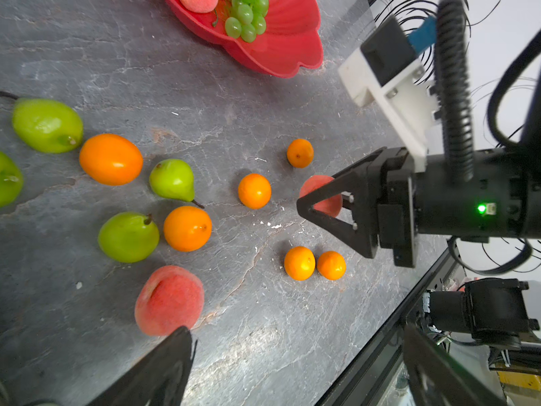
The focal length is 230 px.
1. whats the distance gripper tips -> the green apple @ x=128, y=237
About 11.7 cm straight-line.
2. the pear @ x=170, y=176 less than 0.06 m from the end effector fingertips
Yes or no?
no
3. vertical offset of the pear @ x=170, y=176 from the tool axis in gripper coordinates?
For the arm to point straight at the pear @ x=170, y=176, its up/down shift in the end effector's frame is 3.0 cm up.
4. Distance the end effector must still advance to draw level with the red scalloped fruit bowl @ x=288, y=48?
The red scalloped fruit bowl @ x=288, y=48 is 30.8 cm ahead.
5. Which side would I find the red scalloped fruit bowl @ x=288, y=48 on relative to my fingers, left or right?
Should be left.
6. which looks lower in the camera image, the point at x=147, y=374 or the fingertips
The point at x=147, y=374 is lower in the camera image.
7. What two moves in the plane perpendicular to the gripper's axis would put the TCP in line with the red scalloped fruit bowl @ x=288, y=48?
The alignment correction needed for the red scalloped fruit bowl @ x=288, y=48 in gripper coordinates is 1.3 cm to the left and 12.7 cm up.
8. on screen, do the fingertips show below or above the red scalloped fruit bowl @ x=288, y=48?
The fingertips appear below the red scalloped fruit bowl @ x=288, y=48 in the frame.
